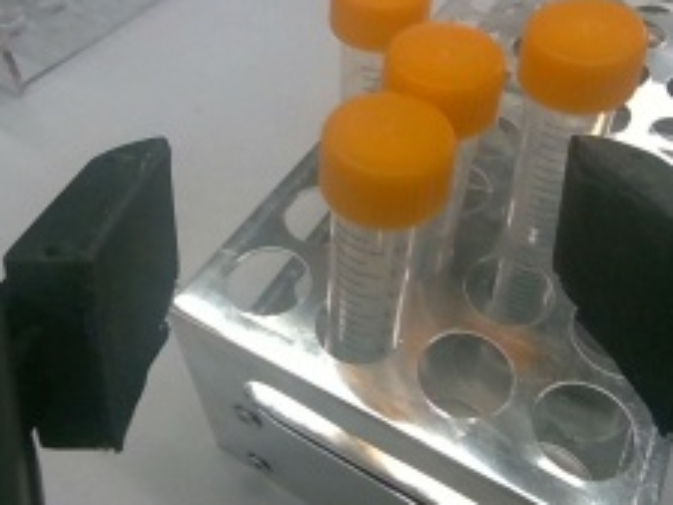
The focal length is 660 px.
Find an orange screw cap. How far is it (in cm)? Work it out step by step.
Position in the image: (584, 46)
Edge pixels: (521, 55), (644, 55)
Apparent size = 644 - 521 = 123 px
True size: about 2.0 cm
Depth = focal length * true size / apparent size = 660 * 2.0 / 123 = 10.7 cm
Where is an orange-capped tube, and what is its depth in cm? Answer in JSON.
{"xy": [386, 160], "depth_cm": 9.5}
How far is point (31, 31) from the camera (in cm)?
31.5
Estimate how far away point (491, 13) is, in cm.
22.3
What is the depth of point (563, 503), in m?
0.11
